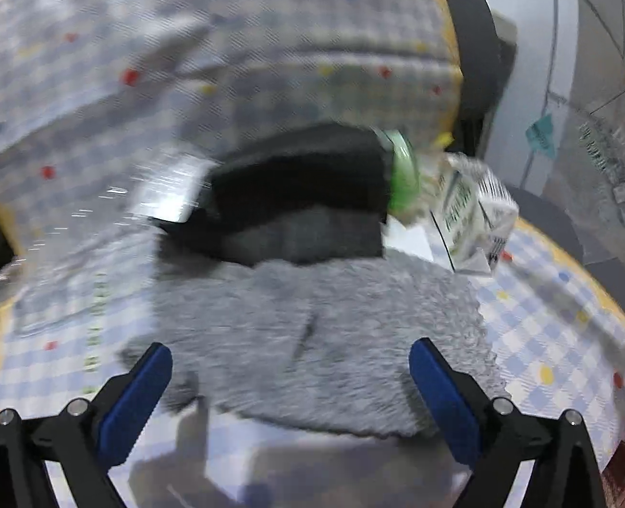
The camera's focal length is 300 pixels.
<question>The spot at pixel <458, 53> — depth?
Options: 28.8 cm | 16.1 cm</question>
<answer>28.8 cm</answer>
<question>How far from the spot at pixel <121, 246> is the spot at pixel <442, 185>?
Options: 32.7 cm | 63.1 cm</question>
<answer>32.7 cm</answer>
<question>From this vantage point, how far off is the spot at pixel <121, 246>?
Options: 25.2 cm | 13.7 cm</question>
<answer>25.2 cm</answer>
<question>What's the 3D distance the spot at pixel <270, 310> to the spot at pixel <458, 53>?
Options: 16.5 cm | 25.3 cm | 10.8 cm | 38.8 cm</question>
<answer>38.8 cm</answer>
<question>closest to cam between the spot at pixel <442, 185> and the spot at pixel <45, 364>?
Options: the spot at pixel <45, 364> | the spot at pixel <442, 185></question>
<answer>the spot at pixel <45, 364></answer>
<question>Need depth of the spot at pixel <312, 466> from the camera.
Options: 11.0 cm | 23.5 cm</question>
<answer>11.0 cm</answer>
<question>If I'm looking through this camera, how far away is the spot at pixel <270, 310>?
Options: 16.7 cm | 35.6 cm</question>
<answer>16.7 cm</answer>
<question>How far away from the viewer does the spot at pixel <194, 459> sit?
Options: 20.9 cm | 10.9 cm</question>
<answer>10.9 cm</answer>
